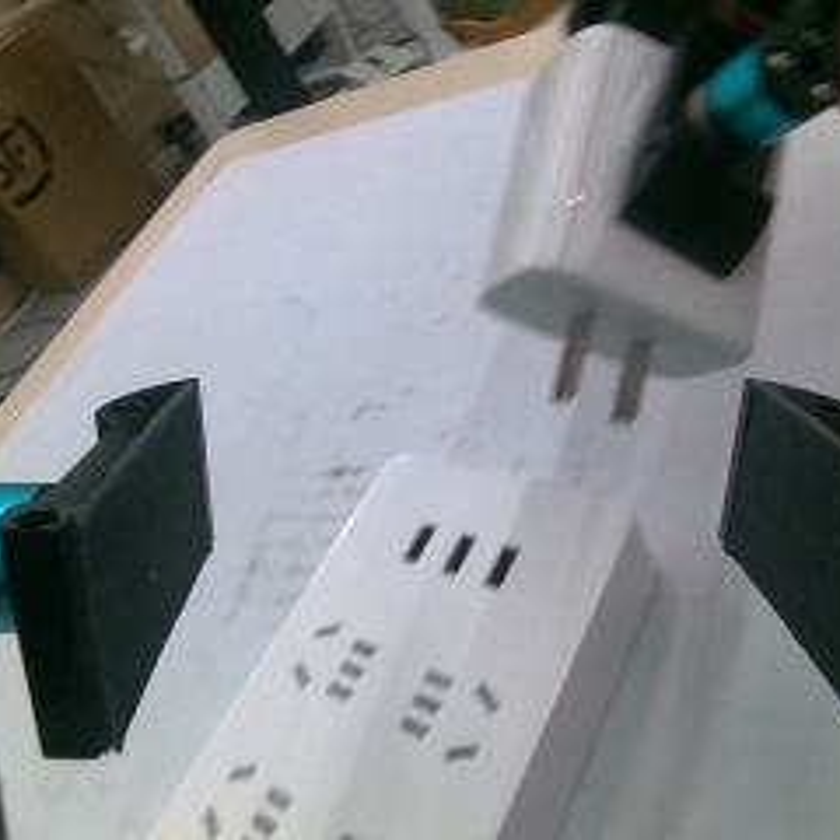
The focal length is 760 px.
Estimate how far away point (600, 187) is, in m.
0.176
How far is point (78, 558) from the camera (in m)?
0.072
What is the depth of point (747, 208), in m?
0.174
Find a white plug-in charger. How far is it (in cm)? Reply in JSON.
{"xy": [586, 281], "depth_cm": 17.2}
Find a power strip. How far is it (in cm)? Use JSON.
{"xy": [411, 726], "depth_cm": 18.4}
